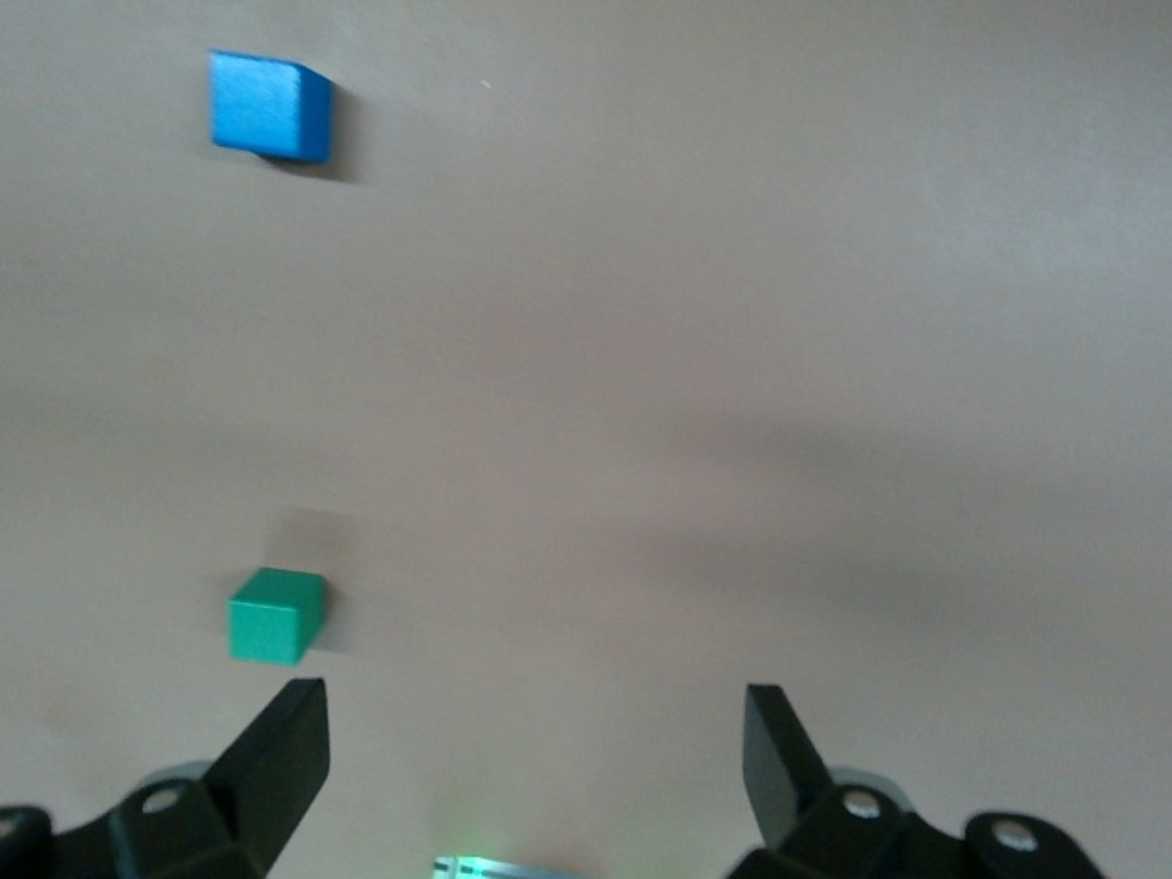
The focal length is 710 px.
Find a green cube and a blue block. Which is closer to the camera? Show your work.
Green cube: pixel (279, 608), depth ≈ 48.8 cm
Blue block: pixel (270, 101), depth ≈ 39.3 cm
Depths: 39.3 < 48.8
Closer: blue block
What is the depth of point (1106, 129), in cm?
43.6
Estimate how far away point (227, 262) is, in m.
0.466
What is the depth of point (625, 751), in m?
0.581
